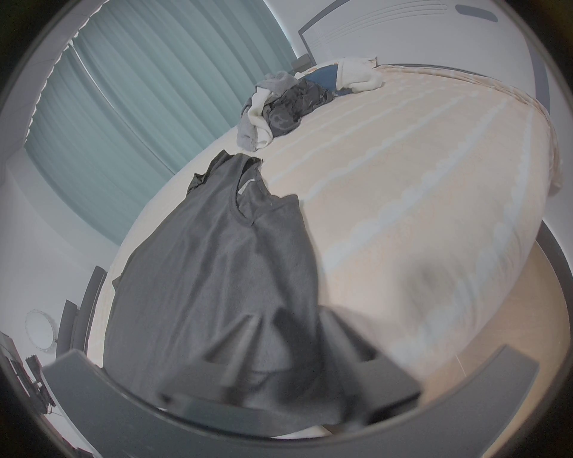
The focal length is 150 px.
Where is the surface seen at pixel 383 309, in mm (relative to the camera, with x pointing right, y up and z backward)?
(57, -47, -76)

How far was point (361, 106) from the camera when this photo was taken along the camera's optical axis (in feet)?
0.84

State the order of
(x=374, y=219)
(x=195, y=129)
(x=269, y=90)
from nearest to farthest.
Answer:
(x=374, y=219), (x=269, y=90), (x=195, y=129)

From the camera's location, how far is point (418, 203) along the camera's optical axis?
0.326 ft

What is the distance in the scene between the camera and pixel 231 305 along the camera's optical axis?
0.391 feet

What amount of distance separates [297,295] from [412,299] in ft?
0.24

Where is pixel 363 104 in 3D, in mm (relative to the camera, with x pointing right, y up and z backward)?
(171, 277, -262)

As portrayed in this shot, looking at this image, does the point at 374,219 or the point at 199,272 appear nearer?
the point at 374,219

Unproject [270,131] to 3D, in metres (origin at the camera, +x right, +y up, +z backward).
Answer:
(-0.038, 0.233, -0.329)

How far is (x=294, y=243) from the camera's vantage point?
131 mm

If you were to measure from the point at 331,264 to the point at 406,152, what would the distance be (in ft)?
0.49

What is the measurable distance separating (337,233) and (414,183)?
3.39 inches

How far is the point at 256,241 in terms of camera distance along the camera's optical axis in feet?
0.50

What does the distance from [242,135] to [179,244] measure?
306mm

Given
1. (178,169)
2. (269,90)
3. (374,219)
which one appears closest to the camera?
(374,219)

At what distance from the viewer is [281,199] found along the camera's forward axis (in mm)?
169

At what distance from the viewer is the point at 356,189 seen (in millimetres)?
138

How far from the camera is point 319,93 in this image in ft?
1.16

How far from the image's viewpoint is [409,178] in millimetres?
115

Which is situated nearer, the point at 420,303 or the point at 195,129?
the point at 420,303

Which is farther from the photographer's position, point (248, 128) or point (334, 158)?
point (248, 128)

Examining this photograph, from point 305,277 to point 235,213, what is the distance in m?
0.14

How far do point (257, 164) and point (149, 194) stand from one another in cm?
198.0
